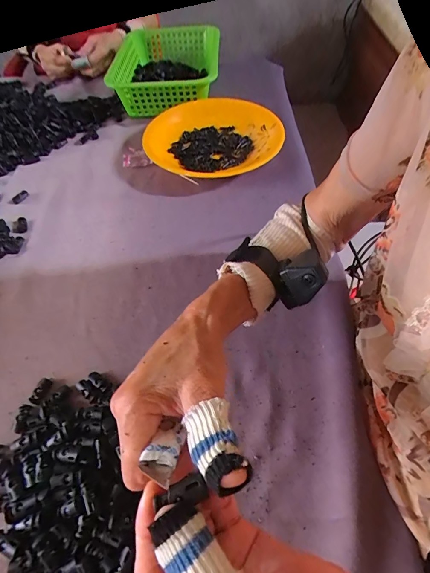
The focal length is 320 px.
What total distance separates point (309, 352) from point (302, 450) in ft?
0.34

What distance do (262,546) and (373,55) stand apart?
172.5 centimetres

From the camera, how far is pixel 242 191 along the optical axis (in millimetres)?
523

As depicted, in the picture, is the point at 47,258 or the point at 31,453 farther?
the point at 47,258

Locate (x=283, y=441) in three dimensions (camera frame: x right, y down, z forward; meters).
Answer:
(0.067, 0.151, 0.315)

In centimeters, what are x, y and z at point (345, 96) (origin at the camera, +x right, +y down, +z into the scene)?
(62.2, -90.6, 153.2)

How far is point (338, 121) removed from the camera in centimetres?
155.9

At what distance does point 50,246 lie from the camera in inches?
18.88

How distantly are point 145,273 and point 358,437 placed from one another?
31.1cm

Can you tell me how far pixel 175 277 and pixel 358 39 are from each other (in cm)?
147.2

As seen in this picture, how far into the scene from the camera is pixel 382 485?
0.914 ft

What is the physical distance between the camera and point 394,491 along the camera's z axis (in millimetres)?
277

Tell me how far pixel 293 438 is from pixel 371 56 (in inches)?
63.61

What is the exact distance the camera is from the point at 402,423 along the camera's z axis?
0.905ft

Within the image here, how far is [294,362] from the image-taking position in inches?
14.23

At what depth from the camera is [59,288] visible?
0.43 m

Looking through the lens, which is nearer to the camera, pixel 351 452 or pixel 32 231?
pixel 351 452

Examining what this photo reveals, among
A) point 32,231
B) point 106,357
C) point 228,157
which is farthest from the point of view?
point 228,157

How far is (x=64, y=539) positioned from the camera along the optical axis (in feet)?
0.85

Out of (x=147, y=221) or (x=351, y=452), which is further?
(x=147, y=221)

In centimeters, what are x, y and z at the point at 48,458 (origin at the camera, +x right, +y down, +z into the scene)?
(-15.3, 15.8, 29.6)

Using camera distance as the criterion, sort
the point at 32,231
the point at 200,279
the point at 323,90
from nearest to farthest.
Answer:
the point at 200,279 < the point at 32,231 < the point at 323,90

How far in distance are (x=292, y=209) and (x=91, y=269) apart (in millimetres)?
284
